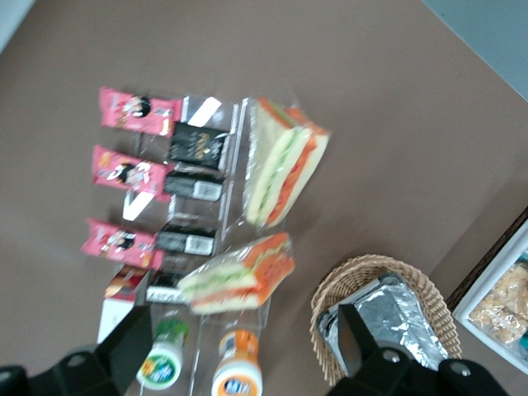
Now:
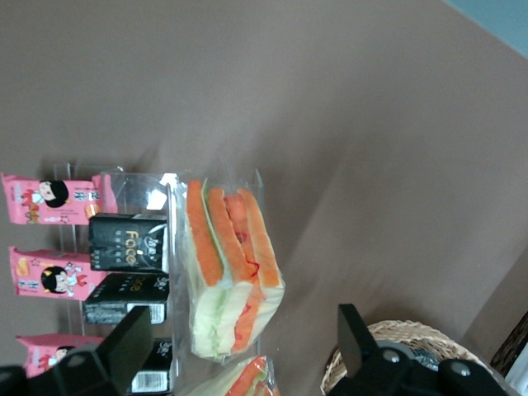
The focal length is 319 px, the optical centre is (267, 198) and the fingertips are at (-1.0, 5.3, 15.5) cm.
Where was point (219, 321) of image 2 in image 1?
[280, 166]
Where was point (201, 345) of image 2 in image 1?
[255, 198]
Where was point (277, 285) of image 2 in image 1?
[327, 135]
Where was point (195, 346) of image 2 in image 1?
[251, 201]
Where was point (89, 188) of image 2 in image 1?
[168, 106]
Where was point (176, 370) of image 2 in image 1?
[220, 238]
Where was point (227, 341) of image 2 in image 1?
[272, 200]
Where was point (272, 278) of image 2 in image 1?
[324, 133]
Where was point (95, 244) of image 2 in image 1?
[175, 140]
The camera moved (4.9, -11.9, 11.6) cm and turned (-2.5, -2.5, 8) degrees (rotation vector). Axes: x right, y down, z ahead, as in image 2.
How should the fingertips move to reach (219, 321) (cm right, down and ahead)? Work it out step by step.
In image 1: (280, 166)
Lens distortion: small
Without the rotation = (280, 166) rotated by (2.5, 2.5, -8) degrees = (288, 149)
Disparity in y = 149 - 321 = -172 px
Pixels from centre = 149 - 198 = -49 px
Depth = (focal length × move down - pixels from centre × move ahead) / disparity = (319 × (-11.9) - (-49) × 11.6) / (-172) = (-3796.1 - (-568.4)) / (-172) = -3227.7 / (-172) = 18.8 cm
Right of the camera = (x - centre x) × depth / focal length = (219 - 267) × 18.8 / 319 = -2.8 cm
Down from the camera = (y - centre y) × depth / focal length = (321 - 198) × 18.8 / 319 = 7.2 cm
From the fingertips = (right, down, depth) - fingertips = (-2.8, 7.2, 18.8) - (-1.0, 5.3, 15.5) = (-1.8, 1.9, 3.3) cm
Between the fingers? no
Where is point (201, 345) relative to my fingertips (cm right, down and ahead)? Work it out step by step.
In image 1: (255, 198)
Lens distortion: small
Without the rotation = (255, 198) rotated by (2.5, 2.5, -8) degrees = (268, 185)
Disparity in y = 185 - 345 = -160 px
Pixels from centre = 185 - 198 = -13 px
Depth = (focal length × move down - pixels from centre × move ahead) / disparity = (319 × (-11.9) - (-13) × 11.6) / (-160) = (-3796.1 - (-150.8)) / (-160) = -3645.3 / (-160) = 22.8 cm
Right of the camera = (x - centre x) × depth / focal length = (201 - 267) × 22.8 / 319 = -4.7 cm
Down from the camera = (y - centre y) × depth / focal length = (345 - 198) × 22.8 / 319 = 10.5 cm
From the fingertips = (right, down, depth) - fingertips = (-4.7, 10.5, 22.8) - (-1.0, 5.3, 15.5) = (-3.7, 5.2, 7.3) cm
Between the fingers? no
